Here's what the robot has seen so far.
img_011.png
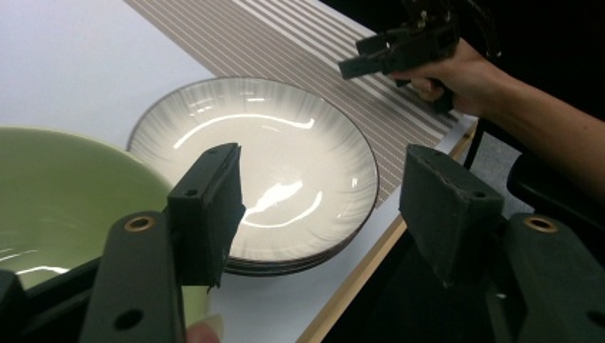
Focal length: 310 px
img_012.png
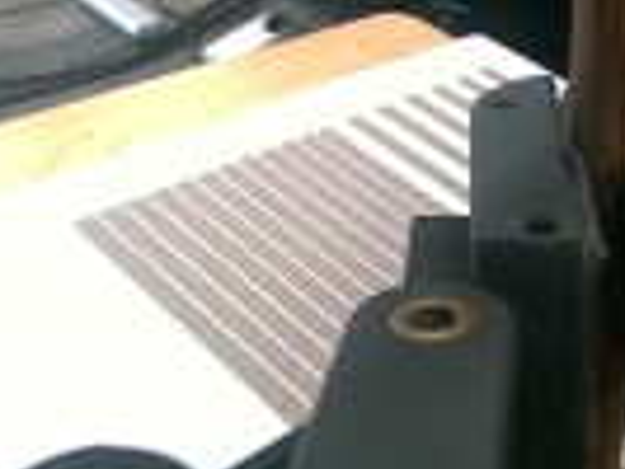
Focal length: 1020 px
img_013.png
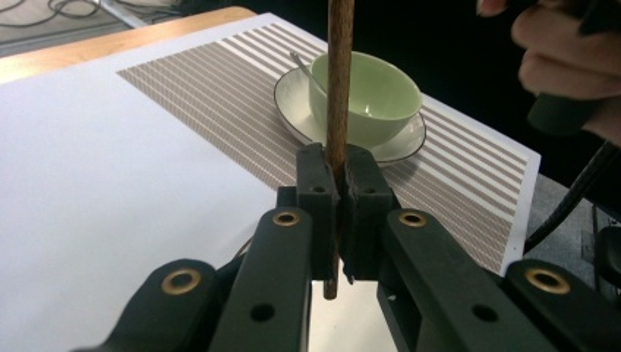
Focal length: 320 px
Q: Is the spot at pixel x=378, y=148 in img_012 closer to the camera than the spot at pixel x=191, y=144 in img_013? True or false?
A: False.
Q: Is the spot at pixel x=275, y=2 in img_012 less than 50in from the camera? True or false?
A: False.
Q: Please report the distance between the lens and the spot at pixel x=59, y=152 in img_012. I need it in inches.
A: 21.4
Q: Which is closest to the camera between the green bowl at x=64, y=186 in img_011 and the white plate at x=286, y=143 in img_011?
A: green bowl
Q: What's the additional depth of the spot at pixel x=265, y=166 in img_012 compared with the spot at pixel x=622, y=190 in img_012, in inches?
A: 17.2
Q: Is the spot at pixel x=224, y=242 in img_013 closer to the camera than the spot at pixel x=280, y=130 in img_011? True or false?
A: True.
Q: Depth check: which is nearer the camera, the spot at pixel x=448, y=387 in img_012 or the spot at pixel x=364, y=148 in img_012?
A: spot at pixel x=448, y=387 in img_012
